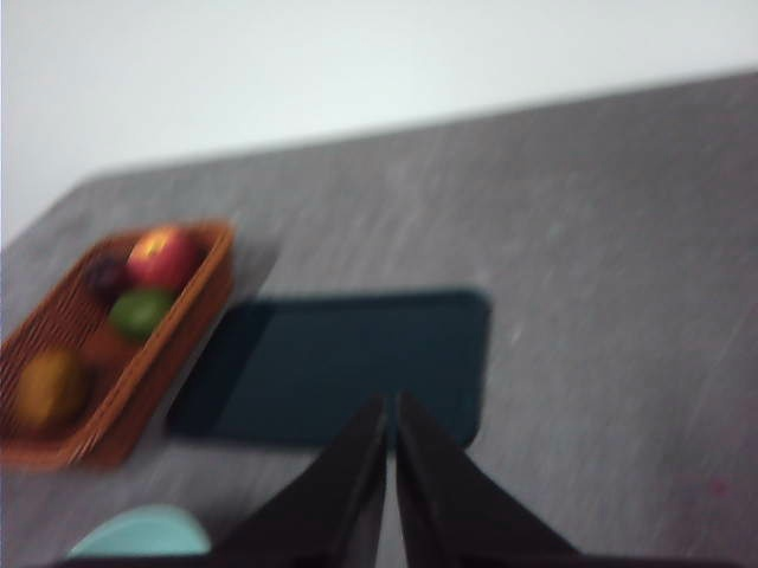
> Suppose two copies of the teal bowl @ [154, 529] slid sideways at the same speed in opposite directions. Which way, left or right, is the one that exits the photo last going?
right
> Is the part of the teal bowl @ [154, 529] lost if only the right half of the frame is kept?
yes
